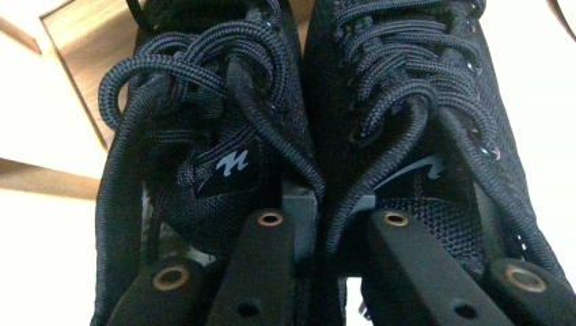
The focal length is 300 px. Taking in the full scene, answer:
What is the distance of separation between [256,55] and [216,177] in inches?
1.60

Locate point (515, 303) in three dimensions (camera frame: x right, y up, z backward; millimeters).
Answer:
(40, -25, -52)

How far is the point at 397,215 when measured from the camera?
0.248 feet

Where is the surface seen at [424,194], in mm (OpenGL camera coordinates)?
(41, -9, -88)

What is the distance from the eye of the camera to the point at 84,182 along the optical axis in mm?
178

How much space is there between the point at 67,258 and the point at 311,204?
205mm

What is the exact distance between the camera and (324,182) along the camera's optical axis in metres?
0.087

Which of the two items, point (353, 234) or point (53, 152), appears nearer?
point (353, 234)

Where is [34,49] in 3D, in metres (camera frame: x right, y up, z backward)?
(-0.191, 0.086, -0.221)

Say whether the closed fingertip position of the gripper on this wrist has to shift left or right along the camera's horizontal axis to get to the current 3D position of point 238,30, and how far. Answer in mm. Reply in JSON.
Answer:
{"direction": "left", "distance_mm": 25}

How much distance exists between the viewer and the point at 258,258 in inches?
2.41

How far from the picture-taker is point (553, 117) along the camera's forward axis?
19.2 centimetres

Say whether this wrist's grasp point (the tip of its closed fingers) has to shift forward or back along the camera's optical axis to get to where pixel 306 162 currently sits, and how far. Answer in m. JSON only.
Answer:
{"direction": "back", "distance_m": 0.031}

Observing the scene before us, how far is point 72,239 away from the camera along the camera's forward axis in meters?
0.202

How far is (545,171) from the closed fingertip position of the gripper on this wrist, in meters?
0.169

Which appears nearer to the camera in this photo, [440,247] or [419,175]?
[440,247]

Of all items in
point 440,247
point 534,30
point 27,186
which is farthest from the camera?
point 534,30

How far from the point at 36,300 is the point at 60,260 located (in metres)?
0.029

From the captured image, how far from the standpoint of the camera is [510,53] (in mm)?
205

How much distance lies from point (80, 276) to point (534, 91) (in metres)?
0.330

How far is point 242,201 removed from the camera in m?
0.093

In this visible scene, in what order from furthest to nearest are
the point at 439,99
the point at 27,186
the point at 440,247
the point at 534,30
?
the point at 534,30 → the point at 27,186 → the point at 439,99 → the point at 440,247

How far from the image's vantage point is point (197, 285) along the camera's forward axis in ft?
0.186

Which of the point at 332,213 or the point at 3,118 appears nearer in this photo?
the point at 332,213

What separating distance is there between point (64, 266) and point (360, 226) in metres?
0.214

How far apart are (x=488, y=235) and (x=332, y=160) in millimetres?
49

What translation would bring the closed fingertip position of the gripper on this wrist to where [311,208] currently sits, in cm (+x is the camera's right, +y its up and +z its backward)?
(-0.3, -0.5, 3.4)
